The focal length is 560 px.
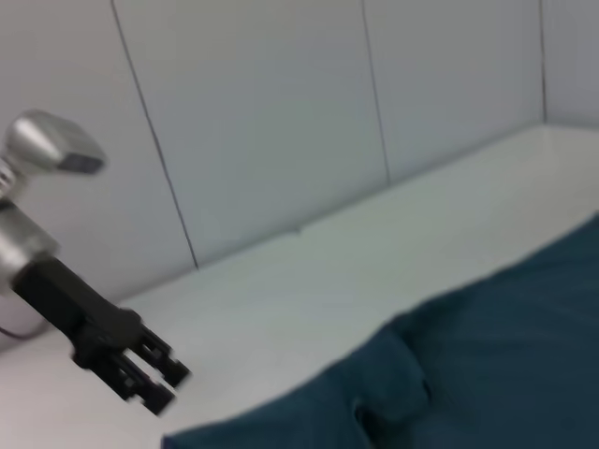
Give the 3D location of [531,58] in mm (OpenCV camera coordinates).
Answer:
(447, -332, 1132)

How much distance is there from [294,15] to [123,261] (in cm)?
45.0

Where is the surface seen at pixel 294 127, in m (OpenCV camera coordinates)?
(-0.017, -0.160, 0.921)

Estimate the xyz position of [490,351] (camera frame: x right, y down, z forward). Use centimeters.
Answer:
(18.2, 12.3, 55.9)

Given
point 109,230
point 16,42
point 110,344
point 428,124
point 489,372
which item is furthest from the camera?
point 428,124

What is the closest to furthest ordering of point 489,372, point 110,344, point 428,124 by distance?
point 110,344 < point 489,372 < point 428,124

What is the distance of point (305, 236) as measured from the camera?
0.93 m

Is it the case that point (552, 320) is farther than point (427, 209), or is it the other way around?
point (427, 209)

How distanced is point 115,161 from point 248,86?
0.23 metres

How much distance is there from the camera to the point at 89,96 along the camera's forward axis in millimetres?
764

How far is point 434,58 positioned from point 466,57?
0.247 ft

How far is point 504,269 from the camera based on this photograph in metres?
0.69

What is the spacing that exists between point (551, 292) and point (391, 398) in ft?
0.78

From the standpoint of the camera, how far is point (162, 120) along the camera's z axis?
2.679ft

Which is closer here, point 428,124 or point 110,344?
point 110,344

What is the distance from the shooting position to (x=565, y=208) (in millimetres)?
824

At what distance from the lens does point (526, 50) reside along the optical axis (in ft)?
3.67

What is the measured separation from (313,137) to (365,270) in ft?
0.91

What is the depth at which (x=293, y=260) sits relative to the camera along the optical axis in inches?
33.44

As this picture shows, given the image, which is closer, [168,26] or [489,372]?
[489,372]

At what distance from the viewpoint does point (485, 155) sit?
109.7 cm

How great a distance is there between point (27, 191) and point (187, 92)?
0.26 meters

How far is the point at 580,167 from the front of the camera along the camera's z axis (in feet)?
3.11
